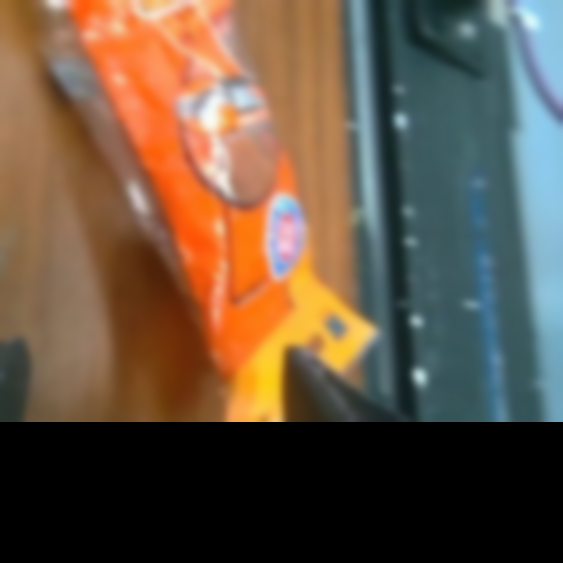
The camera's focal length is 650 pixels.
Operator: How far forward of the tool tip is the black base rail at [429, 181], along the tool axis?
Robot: Approximately 0.142 m.
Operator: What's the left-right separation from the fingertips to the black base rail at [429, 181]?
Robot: Right 0.120 m.
